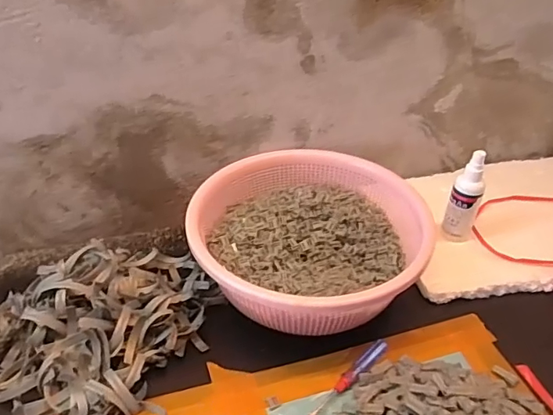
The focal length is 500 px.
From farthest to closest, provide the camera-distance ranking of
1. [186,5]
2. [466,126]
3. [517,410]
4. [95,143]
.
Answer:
[466,126], [95,143], [186,5], [517,410]

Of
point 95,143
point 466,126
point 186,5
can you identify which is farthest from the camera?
point 466,126

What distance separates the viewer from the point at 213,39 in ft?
1.862

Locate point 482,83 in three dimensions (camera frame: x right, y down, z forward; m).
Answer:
(0.287, -0.173, 0.686)

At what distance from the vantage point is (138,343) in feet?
1.696

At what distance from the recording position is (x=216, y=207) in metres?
0.624

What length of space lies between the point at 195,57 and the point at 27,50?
0.569ft

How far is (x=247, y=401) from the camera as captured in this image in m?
0.491

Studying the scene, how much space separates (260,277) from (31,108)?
315mm

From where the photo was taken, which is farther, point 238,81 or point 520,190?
point 520,190

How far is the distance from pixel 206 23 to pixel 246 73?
7.7 centimetres

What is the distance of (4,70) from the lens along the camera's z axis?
52.5 centimetres

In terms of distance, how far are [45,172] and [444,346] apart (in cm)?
51.0

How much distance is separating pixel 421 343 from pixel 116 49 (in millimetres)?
469

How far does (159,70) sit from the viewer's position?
1.868 feet

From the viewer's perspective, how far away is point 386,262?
59.4 cm

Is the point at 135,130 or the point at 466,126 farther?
the point at 466,126

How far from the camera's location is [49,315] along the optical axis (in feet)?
1.640

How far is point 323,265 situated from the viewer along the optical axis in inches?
23.91

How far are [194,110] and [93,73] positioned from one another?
12.1 centimetres

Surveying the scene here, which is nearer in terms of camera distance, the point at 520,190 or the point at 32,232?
the point at 32,232

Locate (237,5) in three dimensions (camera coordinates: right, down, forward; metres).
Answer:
(-0.043, -0.225, 0.551)

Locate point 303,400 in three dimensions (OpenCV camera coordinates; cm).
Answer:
(2.7, 19.0, 48.9)
